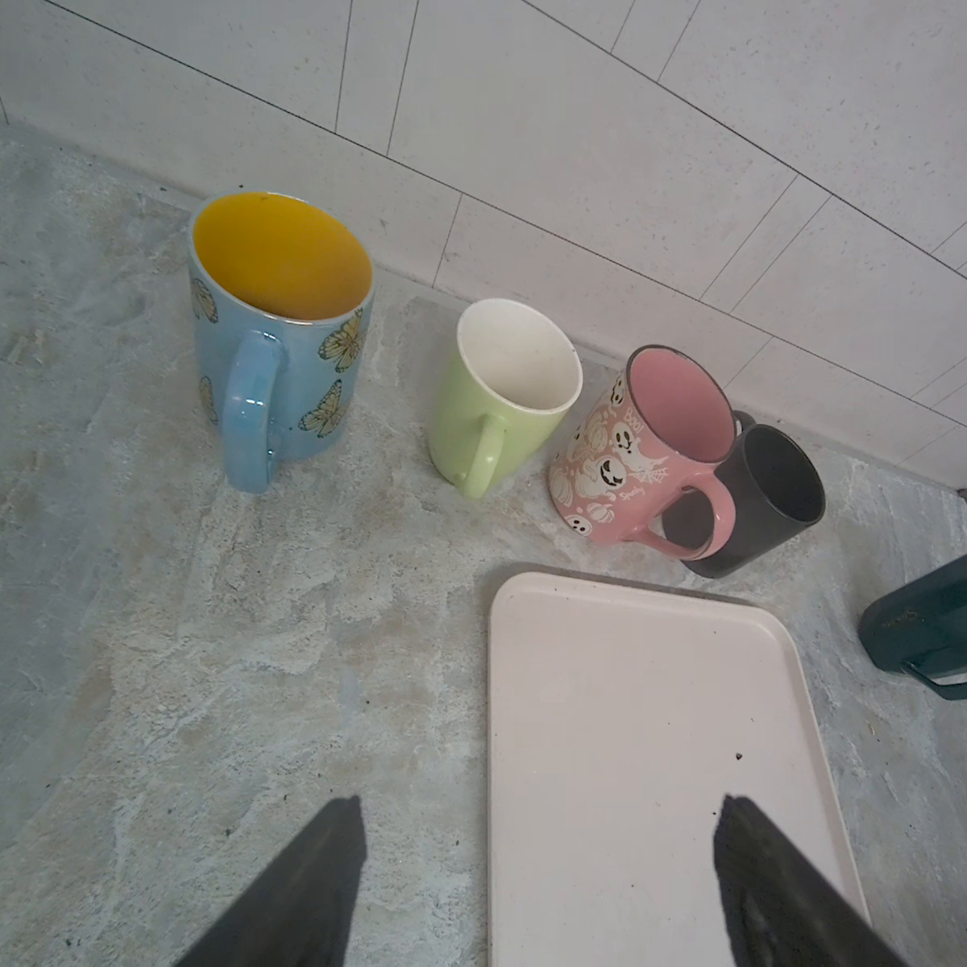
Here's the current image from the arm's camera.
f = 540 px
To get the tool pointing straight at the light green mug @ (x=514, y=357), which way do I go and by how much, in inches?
0.5 to the left, 0.5 up

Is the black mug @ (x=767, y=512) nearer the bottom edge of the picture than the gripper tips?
no

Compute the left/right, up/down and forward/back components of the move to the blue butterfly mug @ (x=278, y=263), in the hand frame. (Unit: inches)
5.6 to the left, 2.7 up, 10.5 forward

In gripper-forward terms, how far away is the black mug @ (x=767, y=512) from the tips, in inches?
10.9

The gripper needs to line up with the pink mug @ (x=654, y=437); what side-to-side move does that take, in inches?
2.9 to the right

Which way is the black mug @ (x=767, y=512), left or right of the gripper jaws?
right

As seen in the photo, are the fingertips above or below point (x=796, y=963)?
above

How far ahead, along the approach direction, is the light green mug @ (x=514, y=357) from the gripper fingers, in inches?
12.0

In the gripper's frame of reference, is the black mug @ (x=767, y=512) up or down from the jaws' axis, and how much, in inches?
3.2 down

